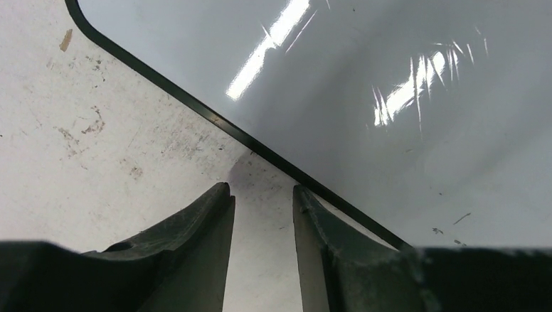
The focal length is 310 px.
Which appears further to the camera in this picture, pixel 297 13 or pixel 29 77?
pixel 29 77

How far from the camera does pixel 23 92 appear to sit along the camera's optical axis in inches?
6.26

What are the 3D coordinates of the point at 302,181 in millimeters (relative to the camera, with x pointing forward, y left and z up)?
(149, -13, -12)

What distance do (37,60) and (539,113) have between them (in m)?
0.223

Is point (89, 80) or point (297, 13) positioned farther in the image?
point (89, 80)

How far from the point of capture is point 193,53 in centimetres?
13.3

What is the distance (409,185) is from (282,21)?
8.9cm

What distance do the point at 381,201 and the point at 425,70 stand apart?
60 millimetres

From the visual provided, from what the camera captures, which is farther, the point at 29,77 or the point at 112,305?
the point at 29,77

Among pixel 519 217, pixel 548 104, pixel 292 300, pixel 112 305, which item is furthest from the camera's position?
pixel 292 300

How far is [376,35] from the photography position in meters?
0.116

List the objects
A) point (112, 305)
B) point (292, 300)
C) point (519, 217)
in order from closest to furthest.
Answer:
point (112, 305) → point (519, 217) → point (292, 300)

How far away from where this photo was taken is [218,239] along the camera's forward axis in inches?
4.29

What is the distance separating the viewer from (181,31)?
0.130m

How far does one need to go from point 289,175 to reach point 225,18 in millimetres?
75

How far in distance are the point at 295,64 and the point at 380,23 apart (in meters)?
0.035

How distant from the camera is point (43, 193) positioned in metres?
0.188

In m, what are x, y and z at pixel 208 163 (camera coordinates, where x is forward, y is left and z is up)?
(0.155, 0.034, -0.004)

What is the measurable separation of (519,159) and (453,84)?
0.043 metres

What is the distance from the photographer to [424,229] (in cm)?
14.5

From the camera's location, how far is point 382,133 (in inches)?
5.17

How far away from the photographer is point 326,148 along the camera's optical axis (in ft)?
0.457

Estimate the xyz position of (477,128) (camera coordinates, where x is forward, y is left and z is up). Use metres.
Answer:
(0.123, -0.081, 0.011)
